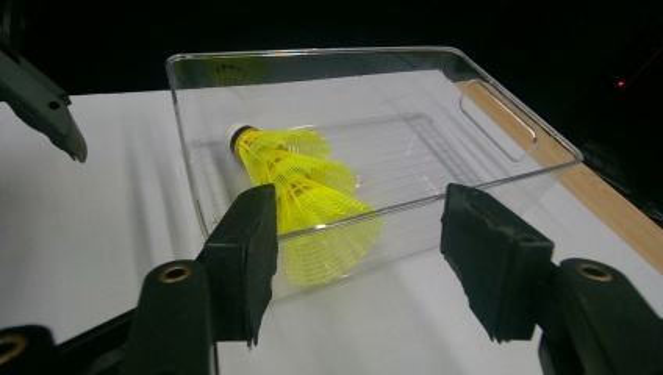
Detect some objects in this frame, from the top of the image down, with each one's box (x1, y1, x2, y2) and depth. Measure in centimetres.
clear plastic bin: [167, 47, 582, 277]; 36.2 cm
yellow shuttlecock: [228, 125, 382, 286]; 20.4 cm

